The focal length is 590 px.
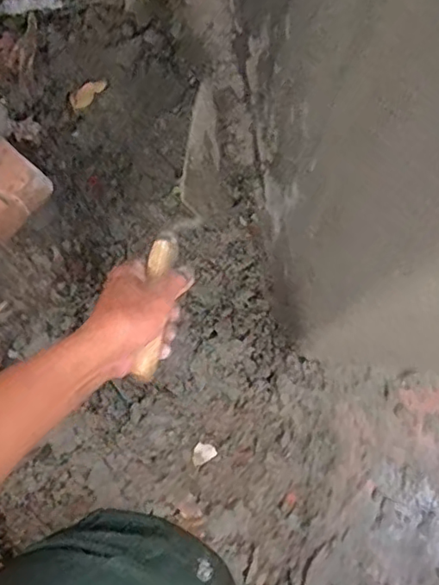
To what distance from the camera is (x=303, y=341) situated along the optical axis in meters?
0.630

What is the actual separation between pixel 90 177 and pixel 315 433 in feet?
1.362

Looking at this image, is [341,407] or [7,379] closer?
[7,379]

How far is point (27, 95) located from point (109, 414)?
16.19 inches

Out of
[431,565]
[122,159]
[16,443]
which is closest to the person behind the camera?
[16,443]

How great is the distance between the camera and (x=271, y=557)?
2.082ft

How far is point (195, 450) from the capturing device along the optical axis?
670 mm

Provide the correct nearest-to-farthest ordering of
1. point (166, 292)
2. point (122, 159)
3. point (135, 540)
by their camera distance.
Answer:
point (135, 540) < point (166, 292) < point (122, 159)

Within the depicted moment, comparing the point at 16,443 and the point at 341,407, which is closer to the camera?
the point at 16,443

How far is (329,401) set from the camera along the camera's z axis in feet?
2.185

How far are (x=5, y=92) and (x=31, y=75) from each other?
0.040 metres

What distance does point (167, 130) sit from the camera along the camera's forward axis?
785 mm

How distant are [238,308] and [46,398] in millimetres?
319

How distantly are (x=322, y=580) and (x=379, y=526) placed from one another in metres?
0.080

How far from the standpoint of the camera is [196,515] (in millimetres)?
642

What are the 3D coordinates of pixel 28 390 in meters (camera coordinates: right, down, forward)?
(-0.148, 0.076, 0.448)

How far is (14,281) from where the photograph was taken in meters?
0.690

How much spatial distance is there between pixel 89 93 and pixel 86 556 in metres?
0.599

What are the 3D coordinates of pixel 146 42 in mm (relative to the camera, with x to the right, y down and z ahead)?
(-99, -335, 790)

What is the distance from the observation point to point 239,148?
75.7 centimetres

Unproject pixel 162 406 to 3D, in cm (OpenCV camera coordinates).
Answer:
(-6.7, 13.2, 68.5)

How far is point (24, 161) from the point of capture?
2.138 ft

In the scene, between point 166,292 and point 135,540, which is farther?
point 166,292
